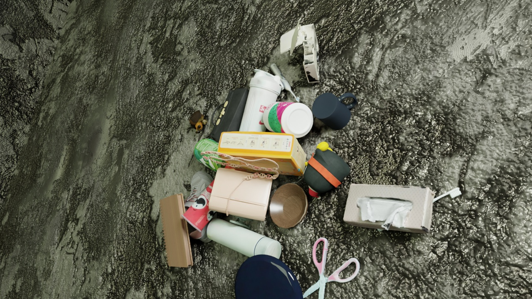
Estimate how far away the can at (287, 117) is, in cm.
101.9
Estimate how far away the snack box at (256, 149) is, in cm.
99.1
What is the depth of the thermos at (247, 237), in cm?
102.8
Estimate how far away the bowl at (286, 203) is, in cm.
98.7
